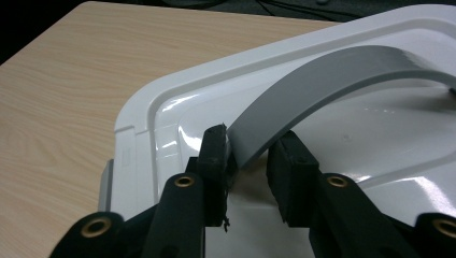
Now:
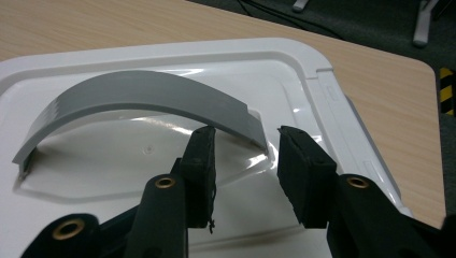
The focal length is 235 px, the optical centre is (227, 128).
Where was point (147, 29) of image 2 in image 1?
[182, 46]
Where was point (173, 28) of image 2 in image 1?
[207, 41]
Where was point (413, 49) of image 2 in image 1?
out of view
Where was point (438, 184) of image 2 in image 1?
out of view
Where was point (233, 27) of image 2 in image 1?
[268, 31]
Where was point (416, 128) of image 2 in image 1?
out of view
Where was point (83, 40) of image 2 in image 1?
[123, 65]
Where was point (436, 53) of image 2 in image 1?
out of view
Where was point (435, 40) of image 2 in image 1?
out of view
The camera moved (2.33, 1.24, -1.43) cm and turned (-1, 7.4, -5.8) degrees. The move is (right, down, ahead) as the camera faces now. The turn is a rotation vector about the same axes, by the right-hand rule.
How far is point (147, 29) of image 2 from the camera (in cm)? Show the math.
Match in image 1: (182, 46)
Lens distortion: small
With the camera's turn undone = (182, 46) rotated by (1, -7.4, 5.8) degrees = (158, 33)
Parallax in x = 158 − 147 = 11 px
Pixels from centre = 158 − 227 = -69 px
Depth = (focal length × move right − pixels from centre × move ahead) ÷ parallax = (235 × 2.33 − (-69) × (-1.43)) ÷ 11 = (547.55 − 98.67) ÷ 11 = 448.88 ÷ 11 = 40.8 cm
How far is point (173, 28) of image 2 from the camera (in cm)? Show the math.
Match in image 1: (207, 41)
Lens distortion: small
With the camera's turn undone = (207, 41) rotated by (1, -7.4, 5.8) degrees = (185, 32)
Parallax in x = 185 − 173 = 12 px
Pixels from centre = 185 − 227 = -42 px
Depth = (focal length × move right − pixels from centre × move ahead) ÷ parallax = (235 × 2.33 − (-42) × (-1.43)) ÷ 12 = (547.55 − 60.06) ÷ 12 = 487.49 ÷ 12 = 40.6 cm
